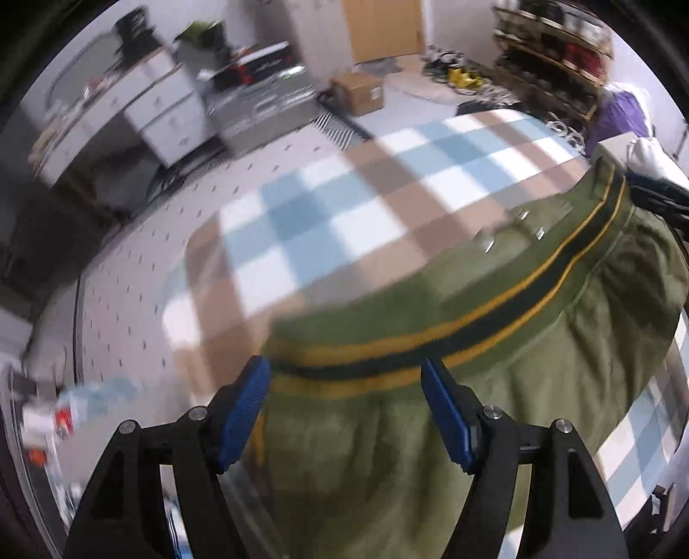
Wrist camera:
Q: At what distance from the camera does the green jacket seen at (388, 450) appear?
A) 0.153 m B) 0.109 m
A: A
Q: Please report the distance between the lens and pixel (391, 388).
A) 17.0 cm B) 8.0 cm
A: A
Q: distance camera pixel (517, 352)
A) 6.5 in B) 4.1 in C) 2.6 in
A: A
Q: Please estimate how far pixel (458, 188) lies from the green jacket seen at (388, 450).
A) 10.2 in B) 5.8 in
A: A
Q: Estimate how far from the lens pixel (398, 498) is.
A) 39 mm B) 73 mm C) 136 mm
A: C
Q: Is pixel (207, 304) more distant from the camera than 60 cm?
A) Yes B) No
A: B
